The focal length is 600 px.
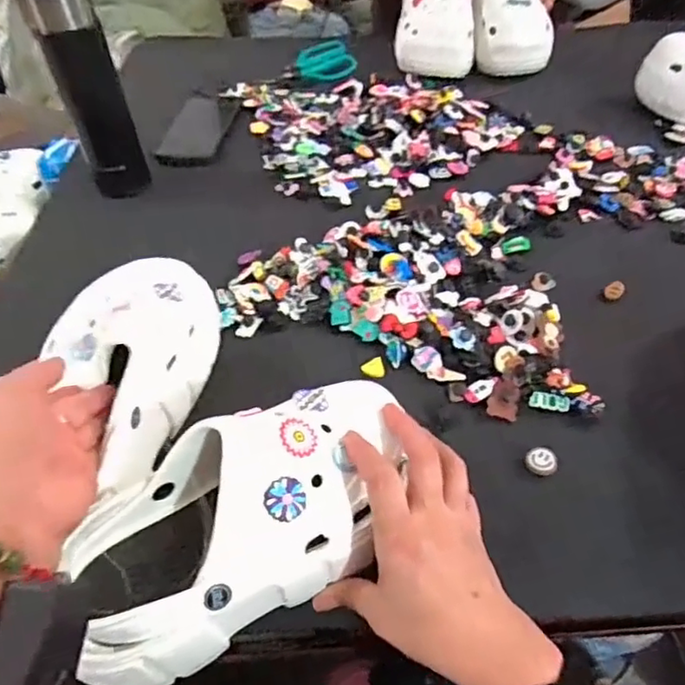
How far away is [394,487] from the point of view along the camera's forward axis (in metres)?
0.348

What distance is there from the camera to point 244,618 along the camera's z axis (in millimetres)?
353

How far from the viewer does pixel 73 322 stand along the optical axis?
1.572ft

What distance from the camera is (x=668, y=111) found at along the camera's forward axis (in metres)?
0.782

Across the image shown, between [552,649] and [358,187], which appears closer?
[552,649]

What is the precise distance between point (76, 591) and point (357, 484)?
0.573 ft

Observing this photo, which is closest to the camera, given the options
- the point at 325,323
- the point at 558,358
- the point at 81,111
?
the point at 558,358

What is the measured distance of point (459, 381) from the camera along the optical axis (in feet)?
1.676

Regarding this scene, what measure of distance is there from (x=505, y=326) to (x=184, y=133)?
19.93 inches

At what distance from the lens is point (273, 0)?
240.3 centimetres

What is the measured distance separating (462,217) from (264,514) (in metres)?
0.422

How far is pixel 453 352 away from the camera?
52.8cm

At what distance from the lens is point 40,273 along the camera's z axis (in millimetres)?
741

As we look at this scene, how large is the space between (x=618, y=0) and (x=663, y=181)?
6.139 feet

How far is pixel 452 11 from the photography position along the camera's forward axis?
891mm

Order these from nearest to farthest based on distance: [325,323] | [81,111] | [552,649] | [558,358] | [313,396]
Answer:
1. [552,649]
2. [313,396]
3. [558,358]
4. [325,323]
5. [81,111]

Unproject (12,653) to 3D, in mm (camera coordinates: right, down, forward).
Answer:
(-130, 123, 233)

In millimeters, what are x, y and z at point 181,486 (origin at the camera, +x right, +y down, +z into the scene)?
(-102, 92, 381)

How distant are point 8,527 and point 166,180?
564 millimetres

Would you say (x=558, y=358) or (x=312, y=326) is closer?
(x=558, y=358)

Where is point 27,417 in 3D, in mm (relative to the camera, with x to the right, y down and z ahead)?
(-156, 38, 305)

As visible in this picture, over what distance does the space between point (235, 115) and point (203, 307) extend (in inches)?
16.83
